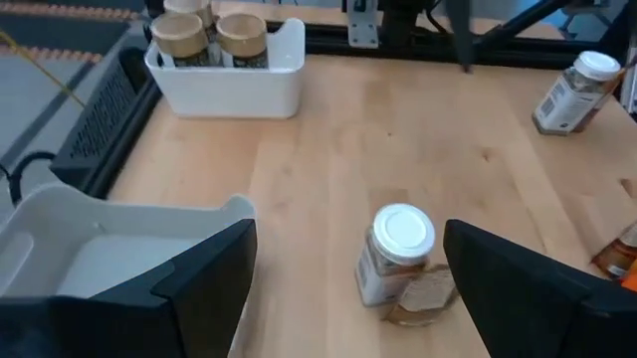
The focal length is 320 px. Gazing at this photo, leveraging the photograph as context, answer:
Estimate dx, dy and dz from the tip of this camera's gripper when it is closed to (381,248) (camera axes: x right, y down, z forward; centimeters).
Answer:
(3.2, 2.7, 11.7)

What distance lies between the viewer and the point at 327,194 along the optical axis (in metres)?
0.379

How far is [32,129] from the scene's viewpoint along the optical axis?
5.136 ft

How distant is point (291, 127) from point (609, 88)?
16.09 inches

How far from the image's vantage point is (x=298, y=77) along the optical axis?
0.401m

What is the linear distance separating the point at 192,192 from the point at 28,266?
154 millimetres

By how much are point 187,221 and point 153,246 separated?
5.4 centimetres

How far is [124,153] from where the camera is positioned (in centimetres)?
39.6

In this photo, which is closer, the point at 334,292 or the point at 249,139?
the point at 334,292

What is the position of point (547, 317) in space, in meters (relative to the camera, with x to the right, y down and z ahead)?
(0.046, 0.027, 0.064)

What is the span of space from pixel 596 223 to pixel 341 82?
38.4 centimetres

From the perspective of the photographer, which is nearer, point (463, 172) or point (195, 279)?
point (195, 279)

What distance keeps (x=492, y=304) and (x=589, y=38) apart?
72.0 centimetres

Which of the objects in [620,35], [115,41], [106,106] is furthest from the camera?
[115,41]

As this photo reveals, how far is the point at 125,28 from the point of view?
2.167m

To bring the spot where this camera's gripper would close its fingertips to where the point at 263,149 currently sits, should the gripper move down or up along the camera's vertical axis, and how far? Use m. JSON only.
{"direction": "up", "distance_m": 0.061}

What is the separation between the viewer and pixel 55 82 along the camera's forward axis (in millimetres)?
1791

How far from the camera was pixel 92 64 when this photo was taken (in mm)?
1908

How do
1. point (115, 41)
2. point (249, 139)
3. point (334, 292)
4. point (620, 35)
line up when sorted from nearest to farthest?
point (334, 292), point (249, 139), point (620, 35), point (115, 41)

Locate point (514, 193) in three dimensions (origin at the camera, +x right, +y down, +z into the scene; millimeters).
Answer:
(237, 14, 393)

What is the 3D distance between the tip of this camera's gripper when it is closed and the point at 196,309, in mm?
56

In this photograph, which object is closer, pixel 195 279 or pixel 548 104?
pixel 195 279

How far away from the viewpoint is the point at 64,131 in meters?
1.568

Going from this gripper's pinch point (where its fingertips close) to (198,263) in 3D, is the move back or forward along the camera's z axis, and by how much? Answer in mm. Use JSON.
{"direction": "back", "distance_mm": 36}

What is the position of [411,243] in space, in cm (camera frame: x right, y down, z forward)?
(6.3, 4.3, 22.5)

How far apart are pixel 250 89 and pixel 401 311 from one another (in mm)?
308

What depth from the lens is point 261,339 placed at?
279 millimetres
